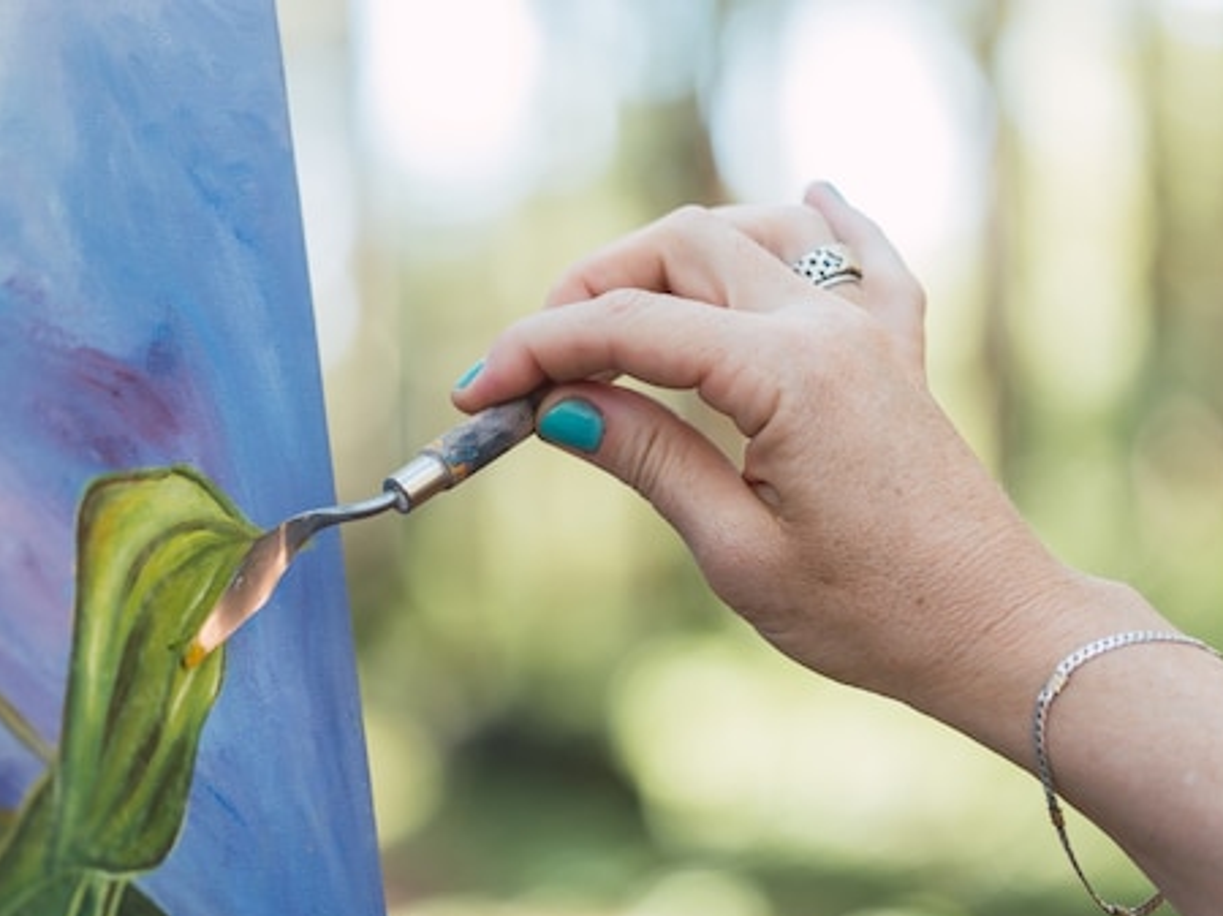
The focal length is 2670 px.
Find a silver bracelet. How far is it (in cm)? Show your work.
Location: (1047, 756)
Edges: (1088, 895), (1099, 640)
Apparent span = sqrt((1099 - 1088)^2 + (895 - 640)^2) = 255 px
Real span ≈ 6.0 cm
Depth = focal length * real span / apparent span = 2670 * 6.0 / 255 = 62.8 cm
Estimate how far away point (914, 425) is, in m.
0.626
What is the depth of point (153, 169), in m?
0.623
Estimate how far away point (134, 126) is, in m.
0.619
